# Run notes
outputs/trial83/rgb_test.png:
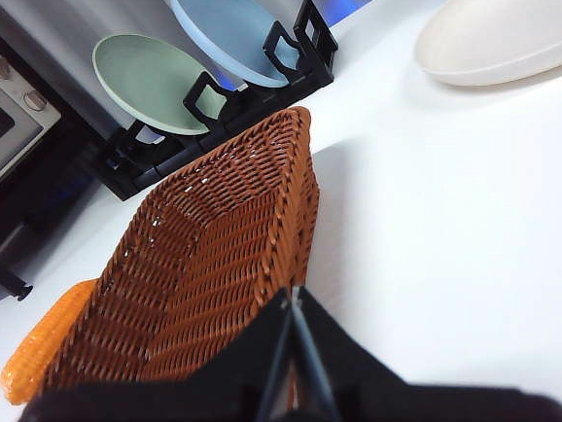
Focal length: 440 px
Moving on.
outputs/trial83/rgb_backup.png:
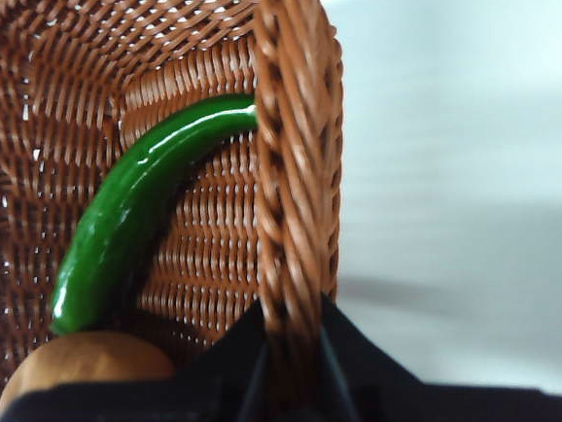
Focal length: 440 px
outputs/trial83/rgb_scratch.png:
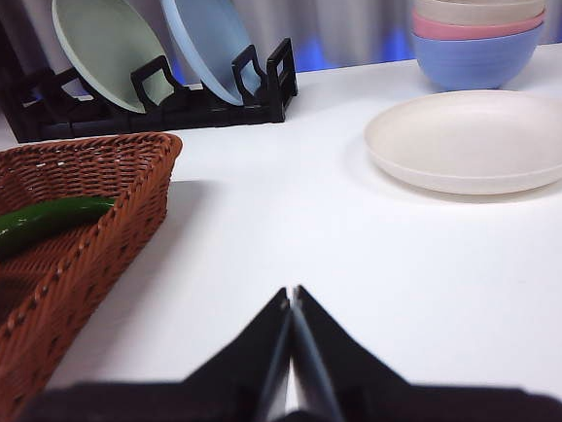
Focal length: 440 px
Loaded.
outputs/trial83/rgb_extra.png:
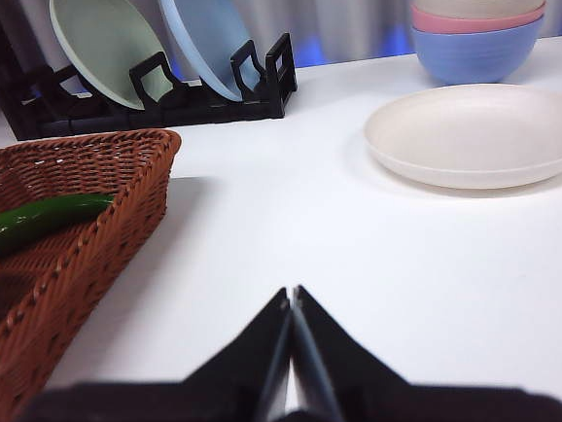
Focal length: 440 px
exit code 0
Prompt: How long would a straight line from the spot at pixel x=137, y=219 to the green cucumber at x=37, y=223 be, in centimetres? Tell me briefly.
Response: Roughly 9 cm in a straight line.

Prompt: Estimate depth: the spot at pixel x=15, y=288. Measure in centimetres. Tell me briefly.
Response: About 32 cm.

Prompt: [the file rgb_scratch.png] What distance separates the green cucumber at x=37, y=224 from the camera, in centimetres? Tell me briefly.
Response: Looks like 36 cm.

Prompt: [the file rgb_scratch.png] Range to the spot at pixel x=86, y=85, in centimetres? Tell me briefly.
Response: The depth is 63 cm.

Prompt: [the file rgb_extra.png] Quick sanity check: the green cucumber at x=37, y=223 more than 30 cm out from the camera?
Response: Yes

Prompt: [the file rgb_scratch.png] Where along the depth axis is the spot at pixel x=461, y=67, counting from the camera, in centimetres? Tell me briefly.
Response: I'd say 50 cm.

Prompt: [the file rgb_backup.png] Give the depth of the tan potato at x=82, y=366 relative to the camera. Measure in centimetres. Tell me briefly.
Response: 17 cm, roughly.

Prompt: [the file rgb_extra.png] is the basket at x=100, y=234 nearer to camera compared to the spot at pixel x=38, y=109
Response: Yes

